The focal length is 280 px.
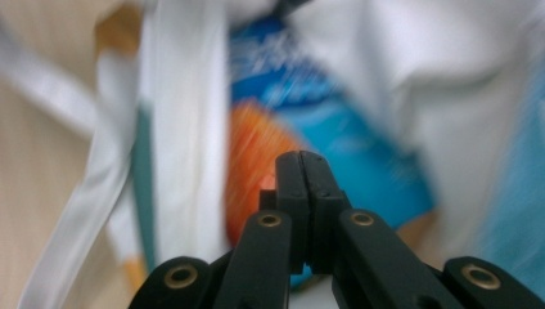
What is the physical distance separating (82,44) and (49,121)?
97 millimetres

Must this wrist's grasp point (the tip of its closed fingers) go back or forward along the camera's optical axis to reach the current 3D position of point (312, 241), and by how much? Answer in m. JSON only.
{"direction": "back", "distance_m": 0.035}

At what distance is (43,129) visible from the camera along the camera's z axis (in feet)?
0.814

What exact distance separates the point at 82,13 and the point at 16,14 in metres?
0.066

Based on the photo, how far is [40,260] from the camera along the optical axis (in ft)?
0.656

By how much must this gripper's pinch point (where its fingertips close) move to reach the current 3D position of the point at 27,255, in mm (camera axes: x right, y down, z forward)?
(-188, 65, 92)

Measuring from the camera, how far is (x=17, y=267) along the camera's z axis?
200mm

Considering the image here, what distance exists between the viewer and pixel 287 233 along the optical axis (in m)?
0.066

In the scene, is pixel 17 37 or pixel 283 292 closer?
pixel 283 292

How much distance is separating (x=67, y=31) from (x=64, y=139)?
137 millimetres

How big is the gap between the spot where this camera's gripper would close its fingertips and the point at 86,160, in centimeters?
21.2

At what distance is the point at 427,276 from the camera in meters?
0.051

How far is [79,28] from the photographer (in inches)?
11.95

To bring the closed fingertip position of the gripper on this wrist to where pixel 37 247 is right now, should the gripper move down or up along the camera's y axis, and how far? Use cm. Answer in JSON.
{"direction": "down", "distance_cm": 6.1}

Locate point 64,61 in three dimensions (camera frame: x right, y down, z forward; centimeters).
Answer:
(-21.1, -9.6, 28.3)

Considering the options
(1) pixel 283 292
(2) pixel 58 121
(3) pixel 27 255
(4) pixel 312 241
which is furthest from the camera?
(2) pixel 58 121

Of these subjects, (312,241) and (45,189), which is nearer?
(312,241)

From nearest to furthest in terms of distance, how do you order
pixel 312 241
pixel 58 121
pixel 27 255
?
pixel 312 241, pixel 27 255, pixel 58 121

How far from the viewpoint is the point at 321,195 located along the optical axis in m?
0.079

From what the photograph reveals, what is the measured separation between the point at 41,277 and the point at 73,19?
0.882 feet

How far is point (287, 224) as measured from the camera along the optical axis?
0.226 feet

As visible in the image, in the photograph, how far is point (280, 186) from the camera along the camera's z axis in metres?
0.084

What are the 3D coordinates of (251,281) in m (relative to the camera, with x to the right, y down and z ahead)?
(-0.004, 0.023, 0.051)

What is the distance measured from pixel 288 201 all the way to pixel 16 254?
9.33 inches

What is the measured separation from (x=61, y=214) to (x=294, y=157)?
0.212 m

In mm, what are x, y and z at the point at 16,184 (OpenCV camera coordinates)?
(-207, 24, 225)

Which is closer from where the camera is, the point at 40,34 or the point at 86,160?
the point at 86,160
